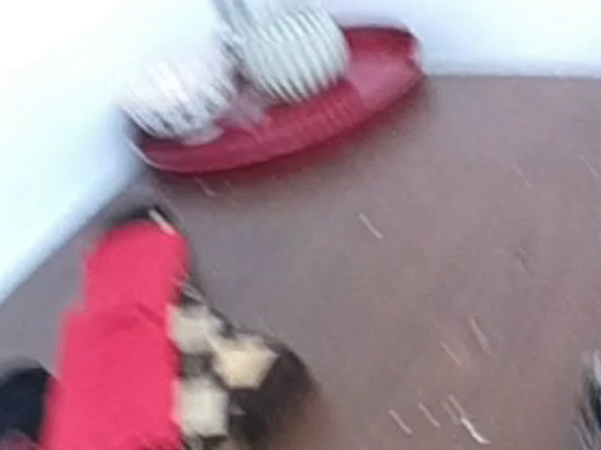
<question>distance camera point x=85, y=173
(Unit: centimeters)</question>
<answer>Roughly 70.6cm from the viewpoint.</answer>
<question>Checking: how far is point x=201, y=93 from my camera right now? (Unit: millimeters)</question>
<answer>It's 679mm away.</answer>
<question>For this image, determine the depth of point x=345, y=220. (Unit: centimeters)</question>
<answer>Somewhere near 52.1cm.</answer>
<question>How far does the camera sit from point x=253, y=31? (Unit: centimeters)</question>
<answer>The camera is 70.9cm from point x=253, y=31.</answer>
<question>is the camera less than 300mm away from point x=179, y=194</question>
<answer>No</answer>
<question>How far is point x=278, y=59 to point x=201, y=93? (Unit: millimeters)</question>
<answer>They're about 82mm apart.</answer>
